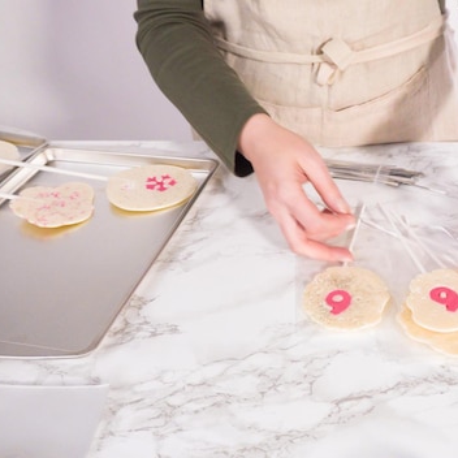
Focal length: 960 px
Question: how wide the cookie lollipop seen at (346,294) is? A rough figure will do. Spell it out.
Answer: eight centimetres

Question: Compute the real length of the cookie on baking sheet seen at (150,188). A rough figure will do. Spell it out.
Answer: eleven centimetres

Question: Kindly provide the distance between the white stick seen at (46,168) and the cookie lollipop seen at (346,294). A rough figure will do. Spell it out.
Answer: forty-six centimetres

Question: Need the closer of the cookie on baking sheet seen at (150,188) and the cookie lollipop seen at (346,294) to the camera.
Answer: the cookie lollipop

